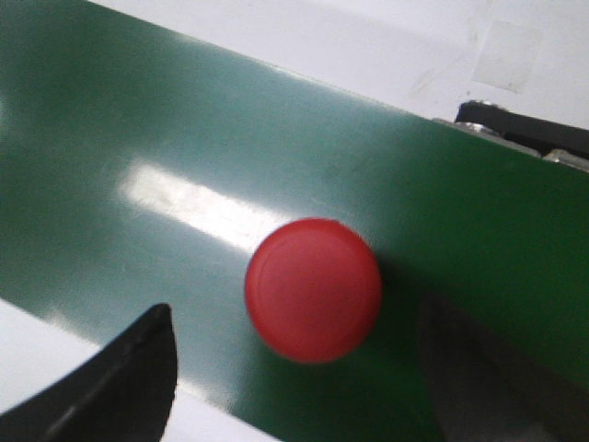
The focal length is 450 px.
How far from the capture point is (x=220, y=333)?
19.9 cm

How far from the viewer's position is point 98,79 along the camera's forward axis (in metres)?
0.225

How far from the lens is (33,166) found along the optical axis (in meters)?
0.223

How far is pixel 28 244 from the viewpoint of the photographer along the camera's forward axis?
0.217 m

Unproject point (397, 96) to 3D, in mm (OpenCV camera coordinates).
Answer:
(64, -69, 277)

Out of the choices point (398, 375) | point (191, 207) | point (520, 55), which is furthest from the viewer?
point (520, 55)

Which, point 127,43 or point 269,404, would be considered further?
point 127,43

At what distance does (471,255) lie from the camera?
0.627 feet

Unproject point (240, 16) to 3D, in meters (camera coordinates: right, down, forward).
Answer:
(-0.033, -0.127, 0.299)

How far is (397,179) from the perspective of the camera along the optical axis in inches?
7.85

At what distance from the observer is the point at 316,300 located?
14.0cm

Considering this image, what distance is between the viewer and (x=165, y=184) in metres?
0.213

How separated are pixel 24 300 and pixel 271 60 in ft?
0.637

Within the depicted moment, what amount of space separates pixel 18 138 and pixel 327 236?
0.173m

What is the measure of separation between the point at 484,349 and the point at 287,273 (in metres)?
0.069

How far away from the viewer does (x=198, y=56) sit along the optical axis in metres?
0.220

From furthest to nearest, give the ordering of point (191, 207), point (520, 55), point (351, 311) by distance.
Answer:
point (520, 55) > point (191, 207) > point (351, 311)

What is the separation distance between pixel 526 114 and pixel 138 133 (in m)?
0.217

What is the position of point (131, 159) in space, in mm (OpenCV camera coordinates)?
(-76, -24, 217)

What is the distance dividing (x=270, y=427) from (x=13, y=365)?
7.46 inches

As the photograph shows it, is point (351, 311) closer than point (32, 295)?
Yes

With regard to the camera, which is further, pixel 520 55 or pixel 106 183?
pixel 520 55
